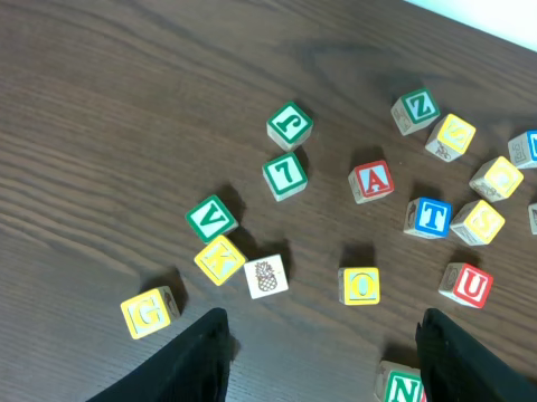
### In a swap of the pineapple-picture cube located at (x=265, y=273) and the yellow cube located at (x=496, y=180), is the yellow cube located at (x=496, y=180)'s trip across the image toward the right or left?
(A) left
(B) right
(A)

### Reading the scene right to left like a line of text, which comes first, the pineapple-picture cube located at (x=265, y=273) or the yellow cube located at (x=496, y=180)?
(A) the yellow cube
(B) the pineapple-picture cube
(A)

